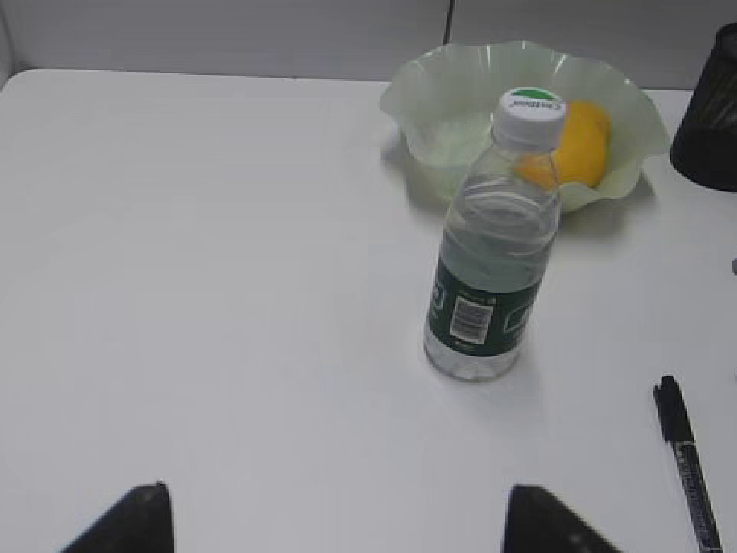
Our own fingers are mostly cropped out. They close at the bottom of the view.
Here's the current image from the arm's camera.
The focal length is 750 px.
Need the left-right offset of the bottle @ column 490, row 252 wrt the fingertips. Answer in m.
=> Probably 0.084 meters to the right.
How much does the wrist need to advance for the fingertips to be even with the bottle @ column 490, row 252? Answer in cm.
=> 27.6 centimeters more.
